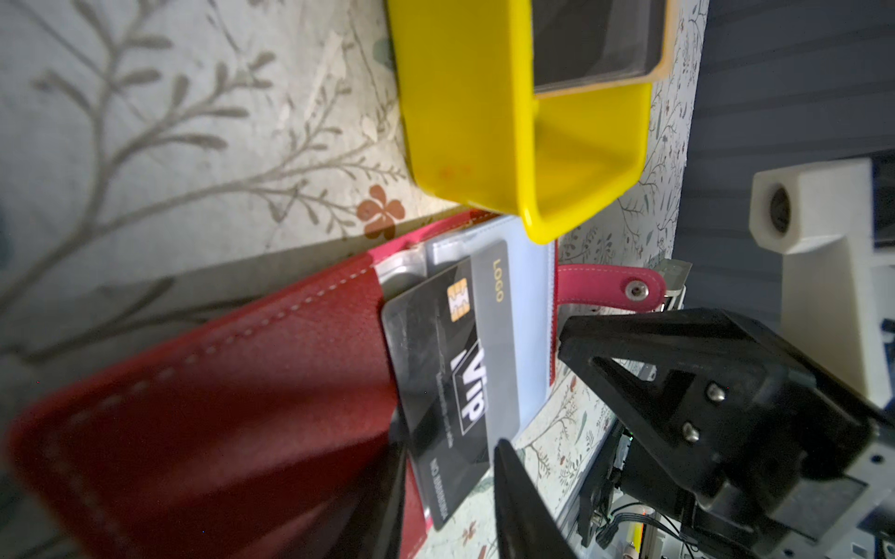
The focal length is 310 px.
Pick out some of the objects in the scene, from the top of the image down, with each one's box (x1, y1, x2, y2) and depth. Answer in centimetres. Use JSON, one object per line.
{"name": "yellow plastic container", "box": [388, 0, 651, 243], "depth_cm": 6.2}
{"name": "red leather wallet", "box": [8, 211, 665, 559], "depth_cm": 5.8}
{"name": "black VIP card", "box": [382, 242, 516, 529], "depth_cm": 9.7}

